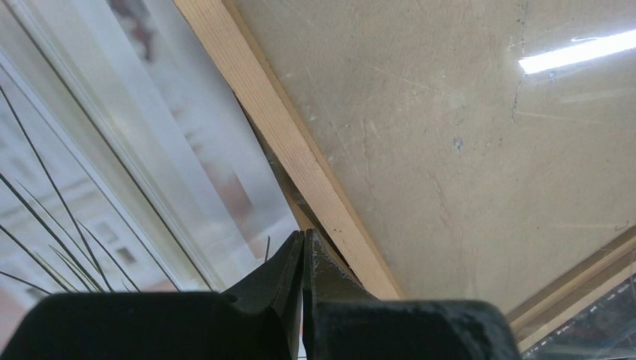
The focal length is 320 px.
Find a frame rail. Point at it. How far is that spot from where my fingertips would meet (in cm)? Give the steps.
Where the fingertips would meet: at (305, 237), depth ≈ 14.8 cm
Frame rail: at (301, 149), depth ≈ 13.4 cm
Forward = object depth - fingertip depth = 13.4 - 14.8 = -1.4 cm
Right of the fingertips ≈ -0.1 cm
Down from the fingertips ≈ -3.9 cm
Distance = √(forward² + right² + down²) = √((-1.4)² + (-0.1)² + (-3.9)²) = 4.1 cm
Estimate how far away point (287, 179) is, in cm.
14.5
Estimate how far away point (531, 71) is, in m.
0.187
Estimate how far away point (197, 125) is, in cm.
12.5
